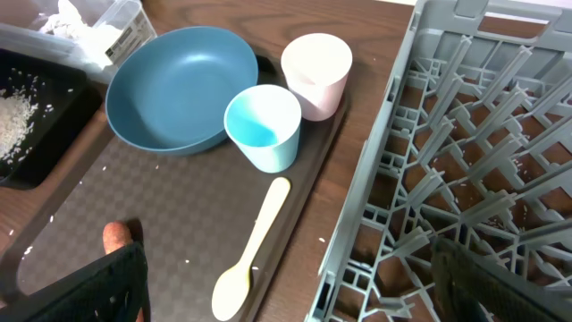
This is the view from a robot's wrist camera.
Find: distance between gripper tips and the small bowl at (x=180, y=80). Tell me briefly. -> Something like 0.396 meters.
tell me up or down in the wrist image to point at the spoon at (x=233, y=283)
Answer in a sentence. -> Go down to aim at the spoon at (x=233, y=283).
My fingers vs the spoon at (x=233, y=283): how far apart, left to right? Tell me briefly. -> 0.051 meters to the left, roughly.
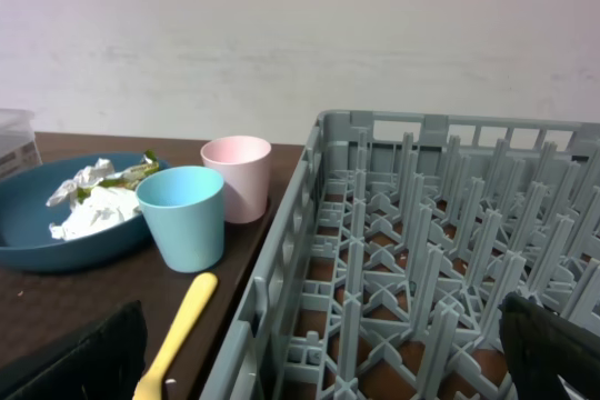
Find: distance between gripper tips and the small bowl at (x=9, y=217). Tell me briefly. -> Something like 0.447 meters.
